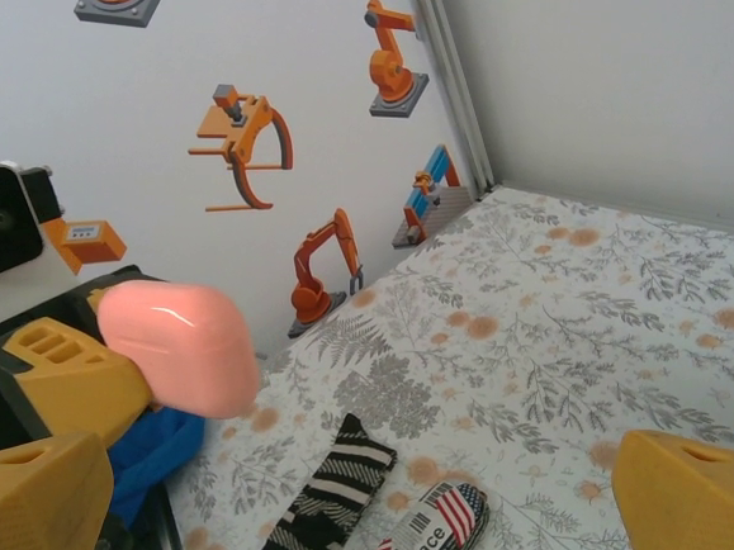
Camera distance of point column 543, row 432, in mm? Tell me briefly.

From where the picture was taken, point column 543, row 432 is about 486 mm away.

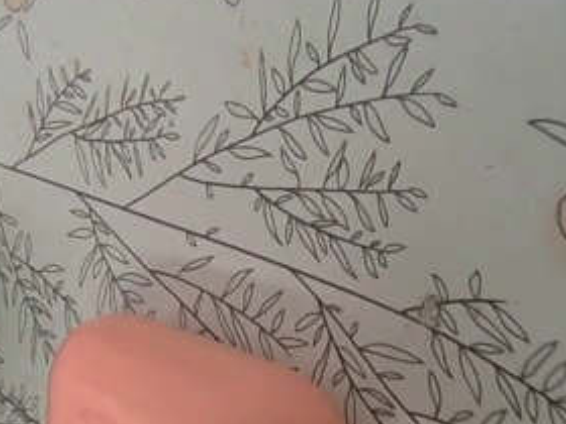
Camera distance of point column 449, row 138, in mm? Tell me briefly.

From where the picture was taken, point column 449, row 138 is about 111 mm away.

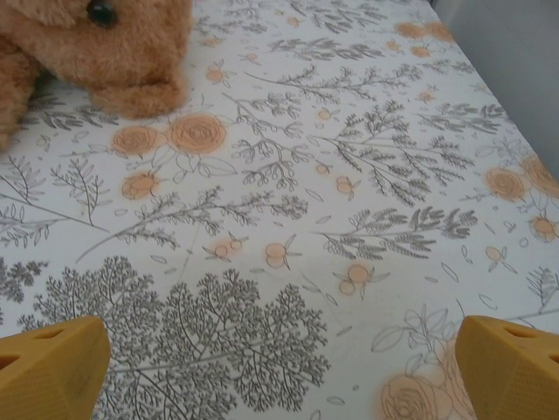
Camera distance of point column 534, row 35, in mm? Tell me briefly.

From where the picture was taken, point column 534, row 35 is about 378 mm away.

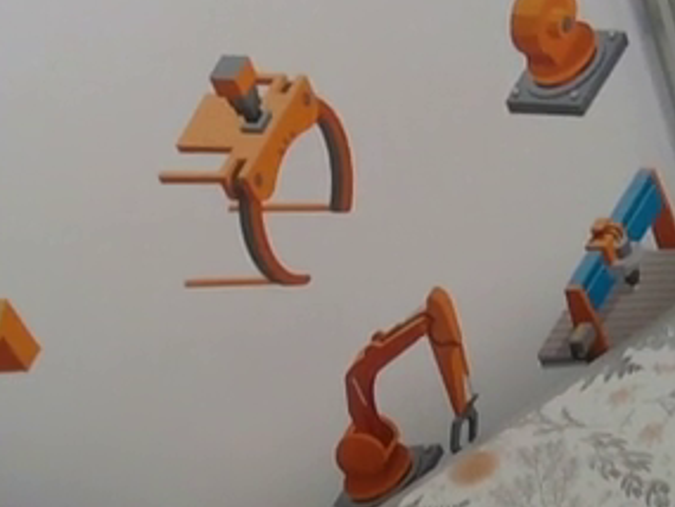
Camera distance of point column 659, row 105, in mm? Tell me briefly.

From where the picture was taken, point column 659, row 105 is about 852 mm away.

